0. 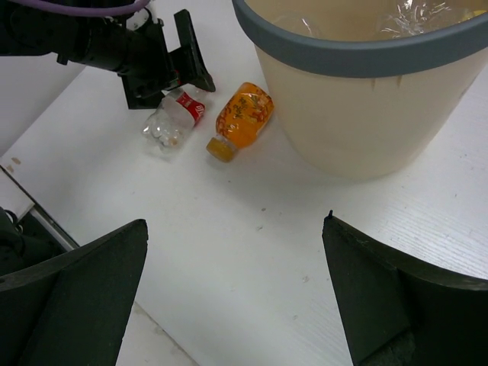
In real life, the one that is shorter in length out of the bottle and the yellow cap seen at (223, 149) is the yellow cap.
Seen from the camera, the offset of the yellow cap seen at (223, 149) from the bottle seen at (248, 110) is 0.036m to the left, 0.054m down and 0.006m forward.
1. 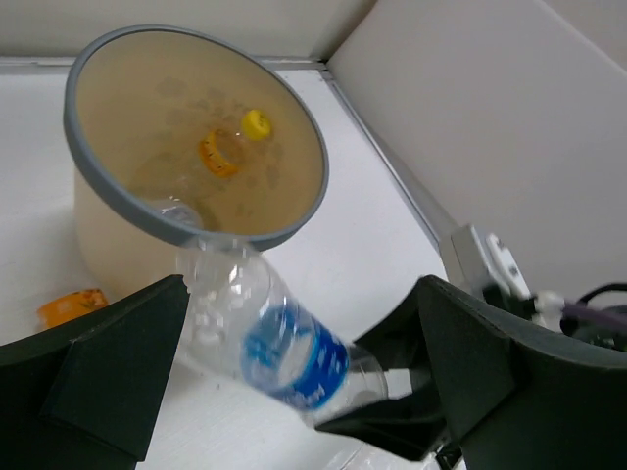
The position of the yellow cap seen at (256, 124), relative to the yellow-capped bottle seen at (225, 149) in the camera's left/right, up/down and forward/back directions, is 0.048m to the right, 0.018m up and 0.047m back.
